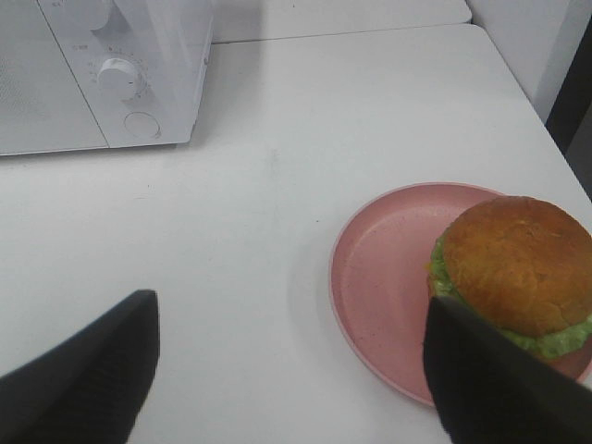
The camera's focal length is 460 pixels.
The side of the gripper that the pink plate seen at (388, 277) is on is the right.
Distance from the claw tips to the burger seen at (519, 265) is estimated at 20.5 cm.
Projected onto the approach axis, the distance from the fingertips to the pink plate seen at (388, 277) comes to 24.3 cm.
